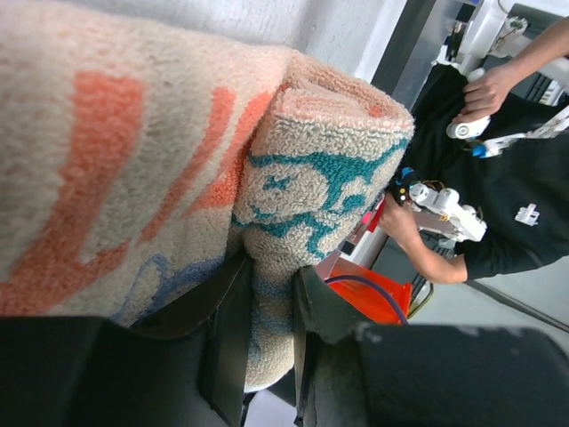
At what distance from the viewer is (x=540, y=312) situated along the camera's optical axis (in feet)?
7.10

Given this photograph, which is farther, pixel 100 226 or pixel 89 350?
pixel 100 226

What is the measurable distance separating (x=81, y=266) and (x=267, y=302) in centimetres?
7.6

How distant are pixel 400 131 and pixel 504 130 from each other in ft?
3.25

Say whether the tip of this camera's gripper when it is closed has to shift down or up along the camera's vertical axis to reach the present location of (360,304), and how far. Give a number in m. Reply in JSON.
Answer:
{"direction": "down", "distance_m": 0.272}

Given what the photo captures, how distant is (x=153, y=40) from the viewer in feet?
0.19

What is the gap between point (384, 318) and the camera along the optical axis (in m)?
1.13

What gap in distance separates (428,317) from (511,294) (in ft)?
1.74

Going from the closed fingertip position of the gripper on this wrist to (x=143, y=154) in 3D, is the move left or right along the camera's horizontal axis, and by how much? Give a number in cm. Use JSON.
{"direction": "left", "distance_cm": 1.9}

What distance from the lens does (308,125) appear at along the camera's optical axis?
9.2 cm

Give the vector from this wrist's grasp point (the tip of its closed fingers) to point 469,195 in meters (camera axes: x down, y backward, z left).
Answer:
(-0.081, -0.852, -0.545)

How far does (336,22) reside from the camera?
0.15 metres

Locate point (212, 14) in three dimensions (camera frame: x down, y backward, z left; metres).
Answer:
(-0.047, -0.080, 0.016)

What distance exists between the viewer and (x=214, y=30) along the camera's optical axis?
83 millimetres

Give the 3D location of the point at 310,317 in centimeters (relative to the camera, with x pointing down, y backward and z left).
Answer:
(2.3, -7.9, -0.6)

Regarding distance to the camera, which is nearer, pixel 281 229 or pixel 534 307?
pixel 281 229

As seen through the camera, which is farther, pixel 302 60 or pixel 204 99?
pixel 302 60

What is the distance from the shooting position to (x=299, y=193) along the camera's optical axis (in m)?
0.11

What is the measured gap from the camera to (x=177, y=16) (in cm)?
7.1

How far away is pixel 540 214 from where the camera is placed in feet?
2.97

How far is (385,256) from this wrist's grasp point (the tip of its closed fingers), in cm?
213.6

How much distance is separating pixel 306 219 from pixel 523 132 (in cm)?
98.9

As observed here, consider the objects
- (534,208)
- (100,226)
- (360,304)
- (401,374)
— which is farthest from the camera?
(360,304)

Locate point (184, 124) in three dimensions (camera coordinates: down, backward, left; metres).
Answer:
(-0.017, -0.065, 0.018)

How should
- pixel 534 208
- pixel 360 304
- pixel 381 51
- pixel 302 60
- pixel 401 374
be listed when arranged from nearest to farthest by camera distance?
pixel 401 374 < pixel 302 60 < pixel 381 51 < pixel 534 208 < pixel 360 304

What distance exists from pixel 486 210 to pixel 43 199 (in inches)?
43.70
